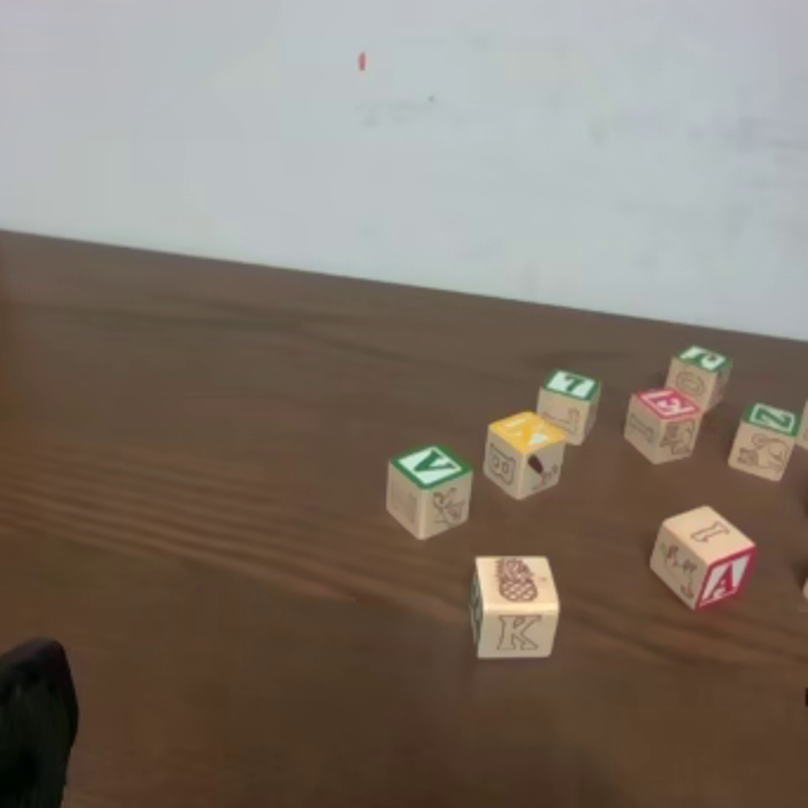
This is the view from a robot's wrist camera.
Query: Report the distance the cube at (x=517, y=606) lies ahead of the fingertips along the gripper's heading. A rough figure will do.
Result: 161 millimetres.
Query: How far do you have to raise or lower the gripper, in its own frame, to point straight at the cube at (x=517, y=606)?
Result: Down 123 millimetres.
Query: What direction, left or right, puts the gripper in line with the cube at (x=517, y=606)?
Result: Right.
